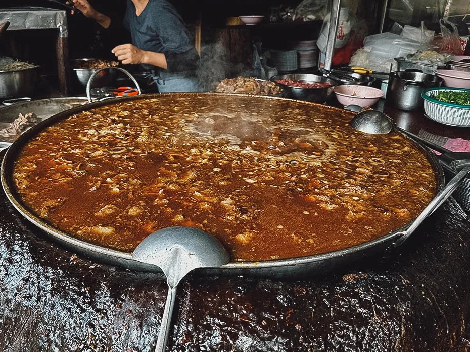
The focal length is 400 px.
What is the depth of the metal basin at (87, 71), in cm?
340.2
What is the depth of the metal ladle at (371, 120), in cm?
209.4
